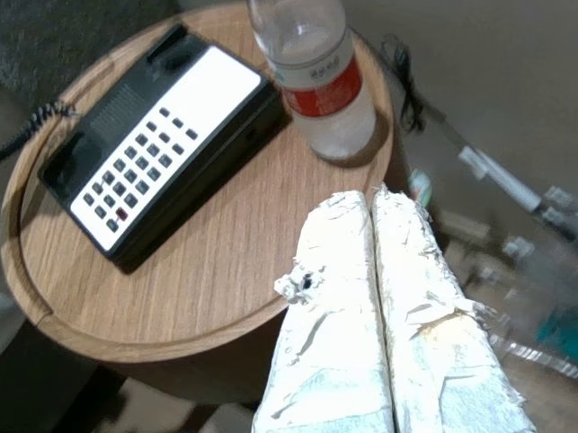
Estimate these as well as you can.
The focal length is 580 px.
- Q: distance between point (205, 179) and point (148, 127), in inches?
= 2.9
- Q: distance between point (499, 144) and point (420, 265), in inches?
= 27.1
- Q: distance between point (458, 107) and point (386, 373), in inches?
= 26.9
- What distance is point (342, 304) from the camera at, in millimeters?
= 88
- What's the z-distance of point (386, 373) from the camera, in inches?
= 3.1
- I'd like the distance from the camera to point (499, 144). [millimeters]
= 731
